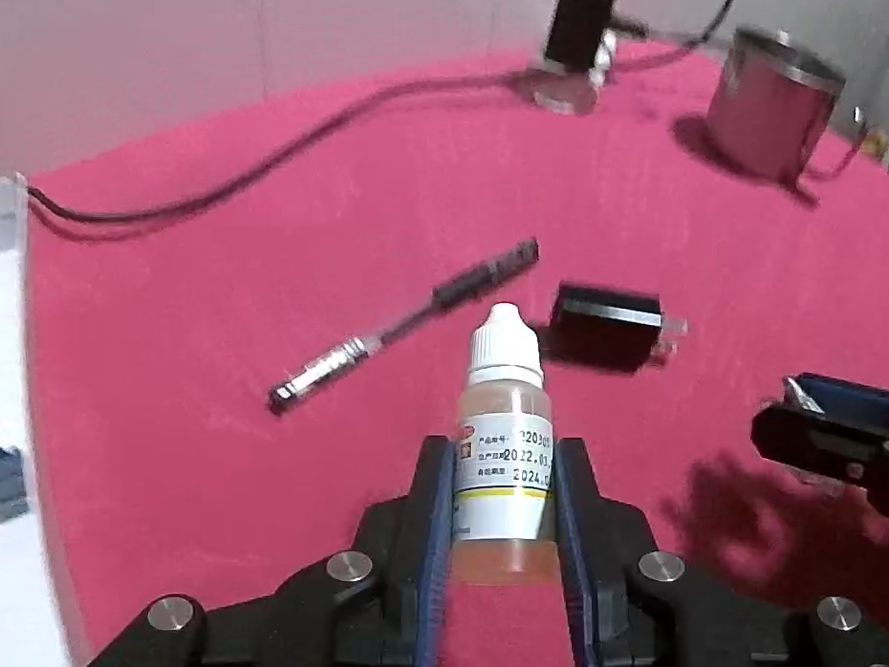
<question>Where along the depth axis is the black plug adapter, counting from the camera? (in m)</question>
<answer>0.229 m</answer>
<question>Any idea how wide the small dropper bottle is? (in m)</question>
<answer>0.020 m</answer>
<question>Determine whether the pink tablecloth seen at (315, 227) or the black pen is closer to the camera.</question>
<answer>the black pen</answer>
